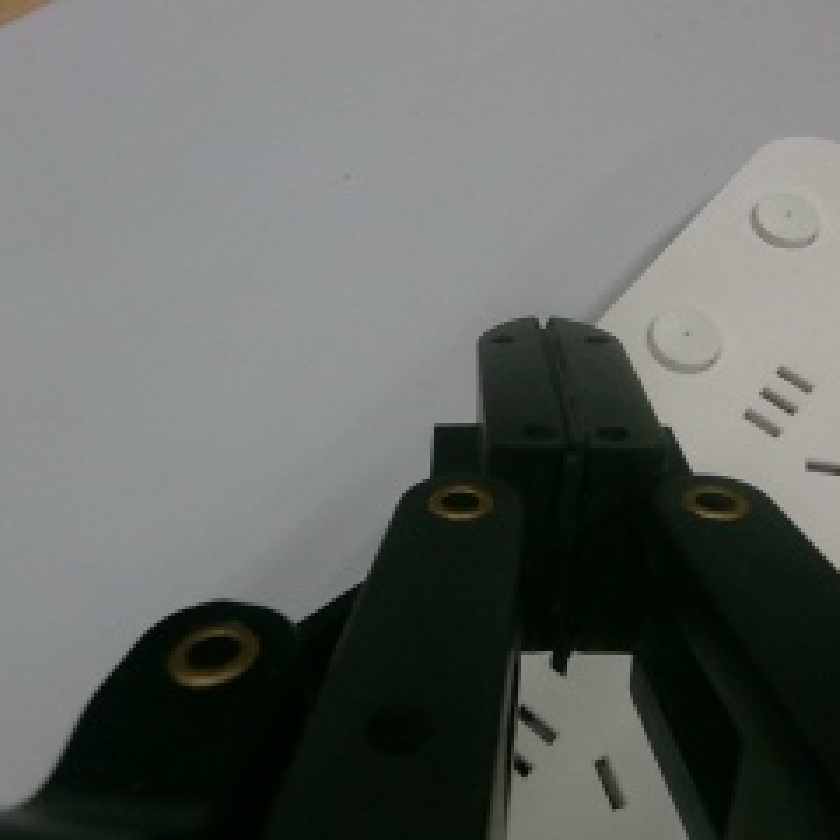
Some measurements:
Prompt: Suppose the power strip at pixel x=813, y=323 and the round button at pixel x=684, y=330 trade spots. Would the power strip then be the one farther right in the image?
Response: no

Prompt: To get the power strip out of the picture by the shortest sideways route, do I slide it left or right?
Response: right

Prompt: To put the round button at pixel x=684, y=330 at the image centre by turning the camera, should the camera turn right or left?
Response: right

